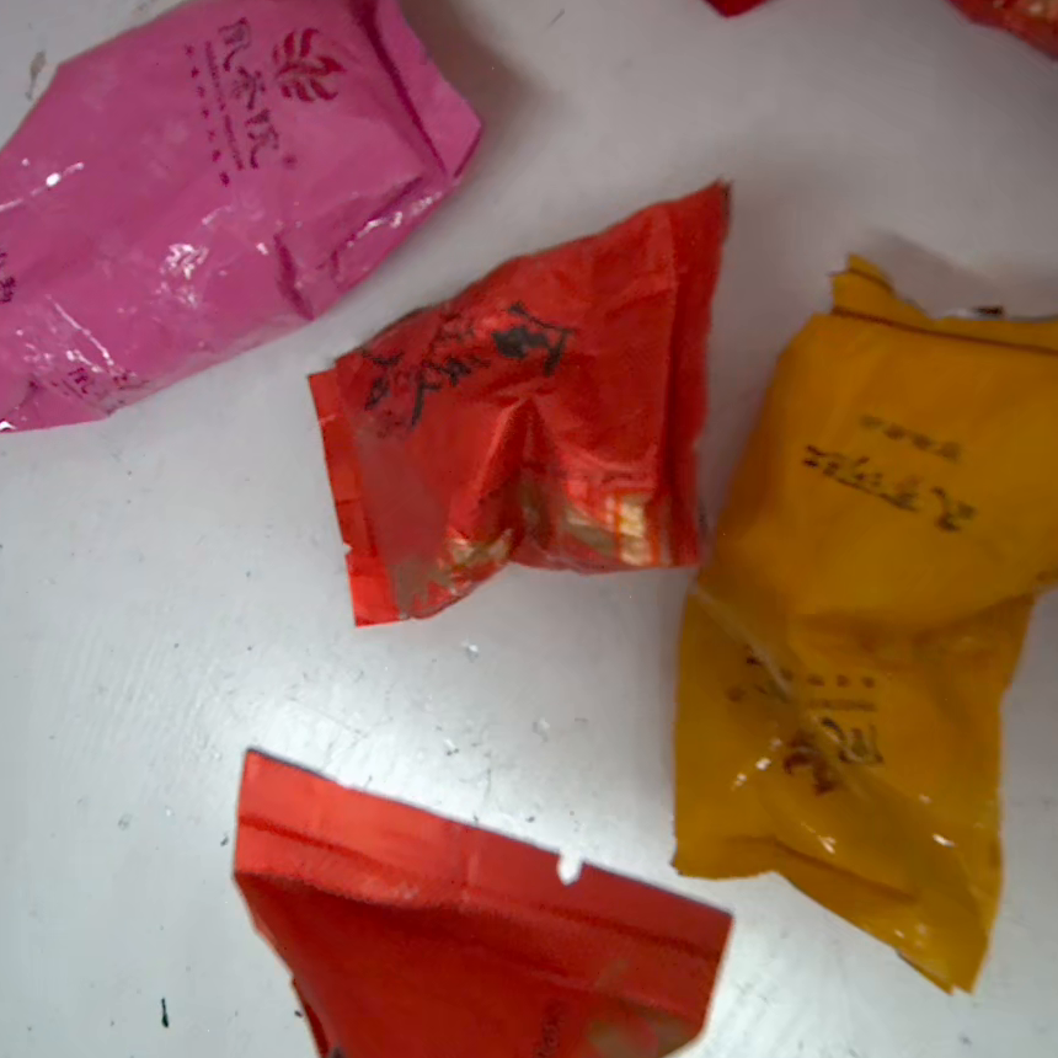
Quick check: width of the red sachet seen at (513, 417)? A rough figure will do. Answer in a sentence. For the red sachet seen at (513, 417), the width is 0.05m.
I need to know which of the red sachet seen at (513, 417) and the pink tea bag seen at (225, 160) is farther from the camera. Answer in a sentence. Checking the red sachet seen at (513, 417) against the pink tea bag seen at (225, 160), the farther from the camera turns out to be the pink tea bag.
